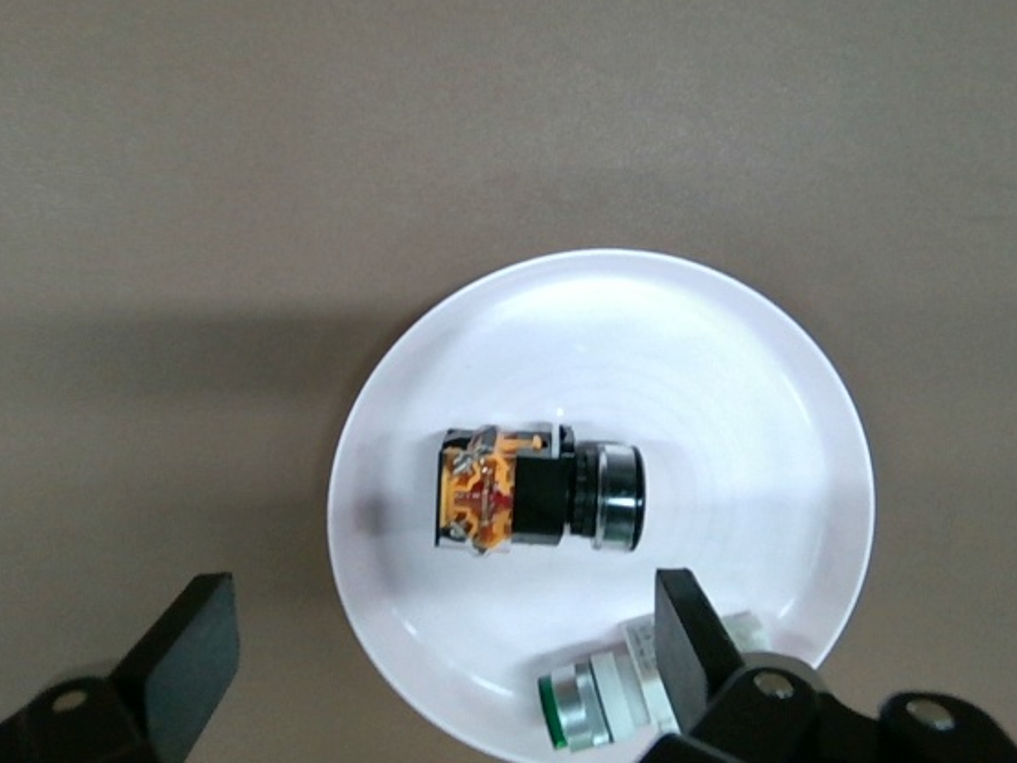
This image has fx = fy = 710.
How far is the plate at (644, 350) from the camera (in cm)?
24.1
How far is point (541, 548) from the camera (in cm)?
25.5
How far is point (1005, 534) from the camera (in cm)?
26.1
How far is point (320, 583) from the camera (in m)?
0.26
